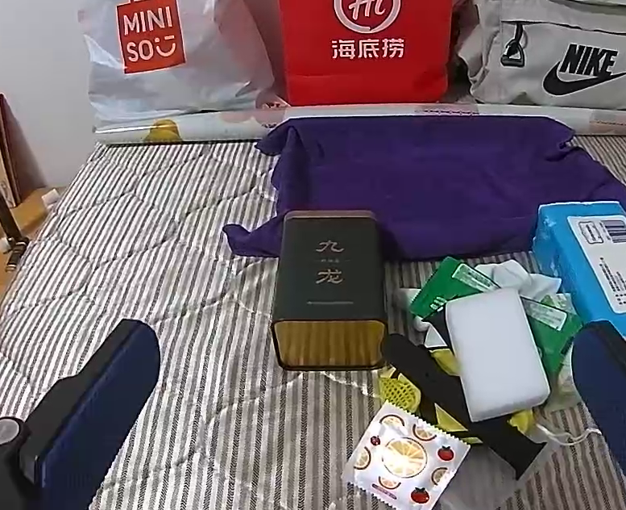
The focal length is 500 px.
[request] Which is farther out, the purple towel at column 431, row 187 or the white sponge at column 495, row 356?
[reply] purple towel
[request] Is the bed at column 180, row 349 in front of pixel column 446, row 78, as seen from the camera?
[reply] yes
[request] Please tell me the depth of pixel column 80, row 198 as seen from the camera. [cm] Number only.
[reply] 55.6
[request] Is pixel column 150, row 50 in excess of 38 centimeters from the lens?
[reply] yes
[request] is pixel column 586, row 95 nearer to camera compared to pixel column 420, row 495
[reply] no
